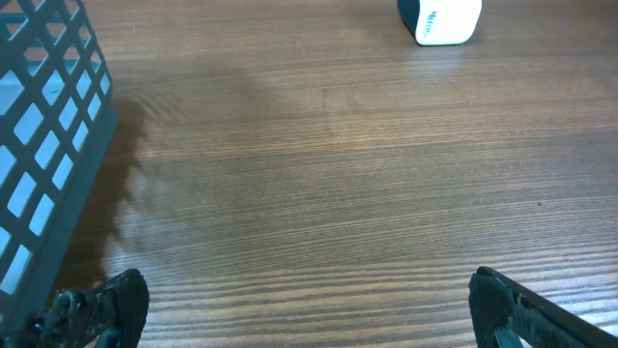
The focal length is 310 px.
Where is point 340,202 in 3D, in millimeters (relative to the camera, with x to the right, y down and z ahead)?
(27, 24, 276)

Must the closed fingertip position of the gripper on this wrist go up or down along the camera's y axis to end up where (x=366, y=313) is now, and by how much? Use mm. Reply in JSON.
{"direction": "down", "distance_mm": 63}

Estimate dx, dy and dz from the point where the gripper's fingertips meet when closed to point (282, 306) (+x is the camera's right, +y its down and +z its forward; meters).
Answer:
(-0.018, 0.059, 0.124)

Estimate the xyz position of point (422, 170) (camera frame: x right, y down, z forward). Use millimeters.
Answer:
(109, -4, 302)

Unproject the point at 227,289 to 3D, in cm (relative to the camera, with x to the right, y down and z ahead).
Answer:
(-5.9, 8.3, 22.6)

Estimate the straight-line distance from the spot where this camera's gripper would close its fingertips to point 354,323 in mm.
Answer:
141

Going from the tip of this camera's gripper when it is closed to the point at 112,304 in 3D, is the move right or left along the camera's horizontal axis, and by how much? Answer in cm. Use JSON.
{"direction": "left", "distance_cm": 4.7}

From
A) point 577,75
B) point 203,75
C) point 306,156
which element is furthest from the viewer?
point 577,75

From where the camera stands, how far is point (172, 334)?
0.675ft

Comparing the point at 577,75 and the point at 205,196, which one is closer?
the point at 205,196

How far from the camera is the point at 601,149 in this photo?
1.076ft

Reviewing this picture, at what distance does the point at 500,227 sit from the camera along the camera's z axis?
26.5 centimetres

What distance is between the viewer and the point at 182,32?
1.486ft

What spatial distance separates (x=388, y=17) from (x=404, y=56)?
4.50 inches

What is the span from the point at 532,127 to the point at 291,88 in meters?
0.278

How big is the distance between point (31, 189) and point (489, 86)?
46.1 centimetres

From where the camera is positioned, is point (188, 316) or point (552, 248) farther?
point (552, 248)

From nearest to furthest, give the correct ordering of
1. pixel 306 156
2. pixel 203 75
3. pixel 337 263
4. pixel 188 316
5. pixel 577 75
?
pixel 188 316
pixel 337 263
pixel 306 156
pixel 203 75
pixel 577 75

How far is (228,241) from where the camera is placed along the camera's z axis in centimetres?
24.9

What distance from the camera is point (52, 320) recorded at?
64 mm

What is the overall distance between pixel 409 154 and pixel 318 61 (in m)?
0.186

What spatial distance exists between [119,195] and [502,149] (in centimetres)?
37.3

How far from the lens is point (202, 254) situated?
24.2cm

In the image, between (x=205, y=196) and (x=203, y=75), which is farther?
(x=203, y=75)

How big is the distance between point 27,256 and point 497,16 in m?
0.663

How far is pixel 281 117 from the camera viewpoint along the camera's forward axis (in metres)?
0.343

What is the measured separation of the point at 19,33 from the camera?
17.8cm
